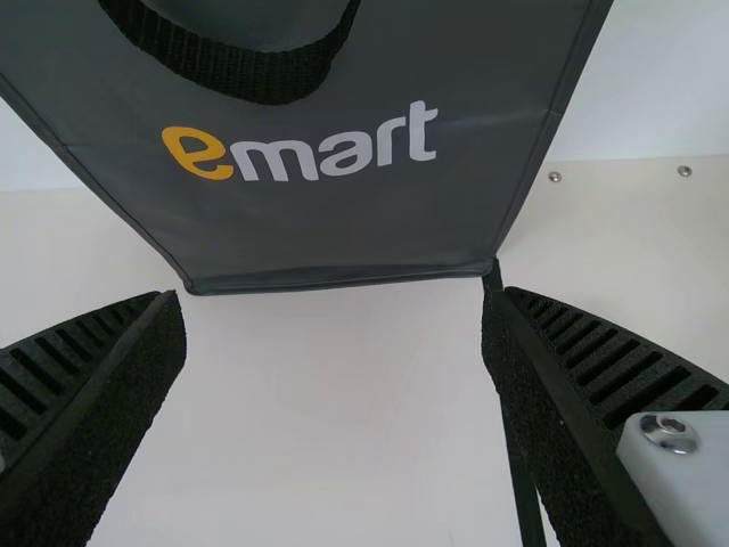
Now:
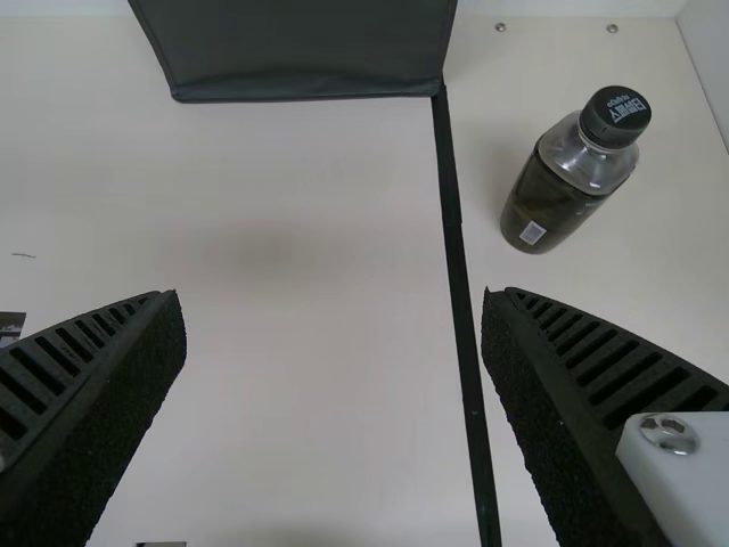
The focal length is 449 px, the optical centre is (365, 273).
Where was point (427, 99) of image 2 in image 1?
[478, 279]
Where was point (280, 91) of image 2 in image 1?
[309, 281]
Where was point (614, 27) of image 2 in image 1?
[687, 170]
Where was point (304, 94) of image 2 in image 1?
[336, 282]
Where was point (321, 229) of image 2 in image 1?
[363, 467]
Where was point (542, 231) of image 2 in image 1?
hidden
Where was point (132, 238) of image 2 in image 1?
[143, 483]
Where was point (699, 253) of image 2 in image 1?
out of view
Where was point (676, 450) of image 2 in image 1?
on the gripper
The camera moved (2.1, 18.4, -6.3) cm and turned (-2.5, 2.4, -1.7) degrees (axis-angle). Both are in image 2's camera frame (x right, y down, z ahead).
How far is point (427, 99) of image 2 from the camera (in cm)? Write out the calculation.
Same point in image 1: (478, 279)
Lens distortion: small
Corrected for the turn = (478, 279) rotated by (2.5, -2.4, 1.7) degrees = (458, 262)
Shift in y = 262 - 99 = 163 px
Pixels from centre = 262 - 273 = -11 px
Depth = (focal length × move down - pixels from centre × move ahead) / shift = (449 × 18.4 - (-11) × (-6.3)) / 163 = (8261.6 - 69.3) / 163 = 8192.3 / 163 = 50.3 cm
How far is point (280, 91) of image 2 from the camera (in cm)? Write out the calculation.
Same point in image 1: (309, 281)
Lens distortion: small
Corrected for the turn = (309, 281) rotated by (2.5, -2.4, 1.7) degrees = (290, 259)
Shift in y = 259 - 91 = 168 px
Pixels from centre = 259 - 273 = -14 px
Depth = (focal length × move down - pixels from centre × move ahead) / shift = (449 × 18.4 - (-14) × (-6.3)) / 168 = (8261.6 - 88.2) / 168 = 8173.4 / 168 = 48.7 cm
